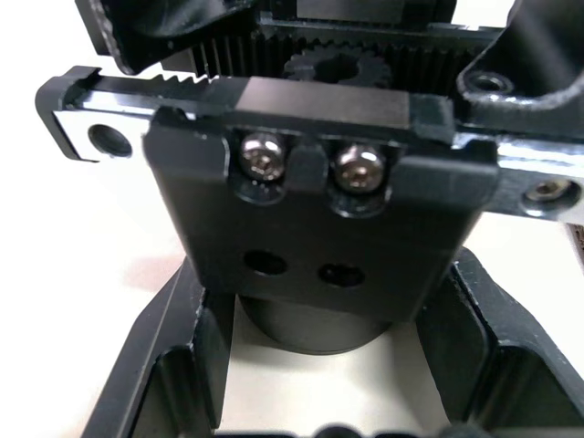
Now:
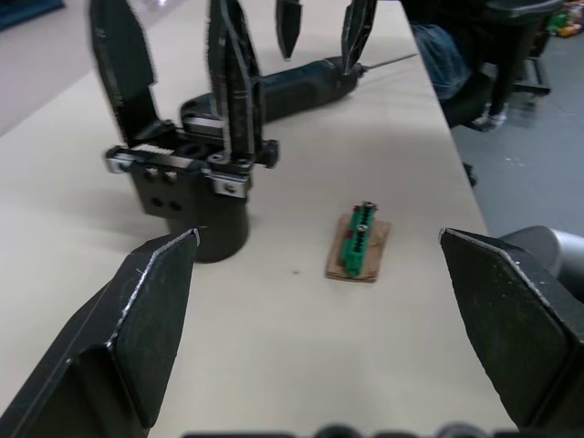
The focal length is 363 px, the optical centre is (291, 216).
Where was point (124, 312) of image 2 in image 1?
on the gripper
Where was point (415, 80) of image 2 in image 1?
out of view
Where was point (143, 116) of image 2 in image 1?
out of view
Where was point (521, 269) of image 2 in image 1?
on the gripper
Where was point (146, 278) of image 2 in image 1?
on the gripper
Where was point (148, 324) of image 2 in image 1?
on the gripper
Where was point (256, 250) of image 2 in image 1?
hidden
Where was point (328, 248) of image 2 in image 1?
out of view
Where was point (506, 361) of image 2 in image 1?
on the gripper
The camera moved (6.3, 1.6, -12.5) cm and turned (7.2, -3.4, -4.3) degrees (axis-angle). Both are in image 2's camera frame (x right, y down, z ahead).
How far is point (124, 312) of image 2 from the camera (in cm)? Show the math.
Match in image 1: it moves with the camera, so can't triangulate
Depth ≈ 6.2 cm
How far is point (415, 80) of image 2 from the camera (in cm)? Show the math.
Match in image 1: out of view, so can't triangulate
Depth ≈ 37.7 cm
